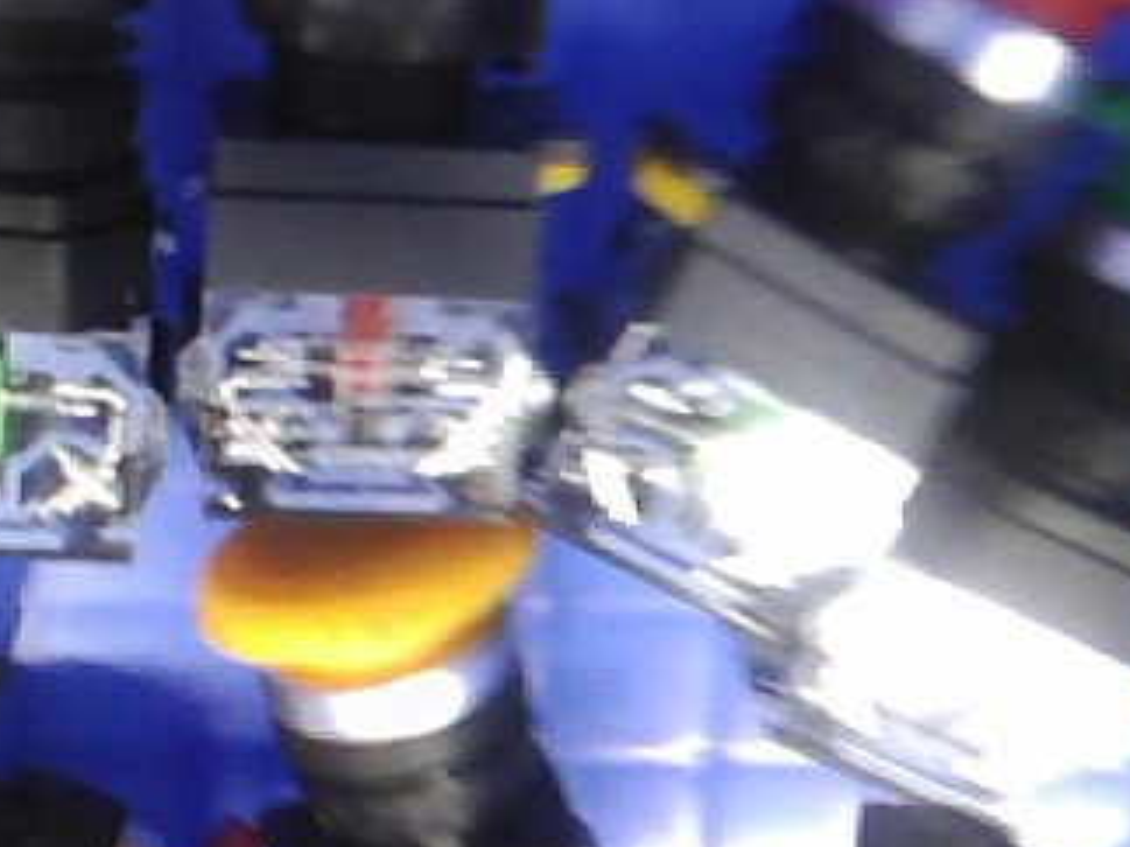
[request] If the image were rotated by two quarter turns, would the yellow button seen at (362, 589) sit on the right or left?
[reply] right
[request] Between saying the yellow button seen at (362, 589) is on the photo's right and saying it is on the photo's left, which is the mistake, the second or the first?
[reply] the first
